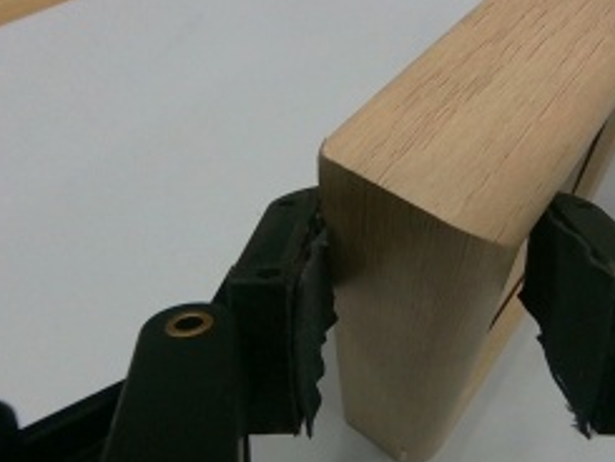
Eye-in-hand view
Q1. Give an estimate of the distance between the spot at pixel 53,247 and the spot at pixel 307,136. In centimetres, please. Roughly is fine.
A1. I get 11 cm.

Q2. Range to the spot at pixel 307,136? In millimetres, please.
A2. The camera is 254 mm from the spot at pixel 307,136.

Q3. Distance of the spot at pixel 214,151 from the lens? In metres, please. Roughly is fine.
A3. Roughly 0.25 m.

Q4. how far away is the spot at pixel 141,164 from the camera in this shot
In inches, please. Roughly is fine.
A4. Roughly 10 in.

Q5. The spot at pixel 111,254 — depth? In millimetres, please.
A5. Its depth is about 224 mm.

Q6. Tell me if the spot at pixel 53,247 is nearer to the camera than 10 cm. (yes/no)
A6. No.

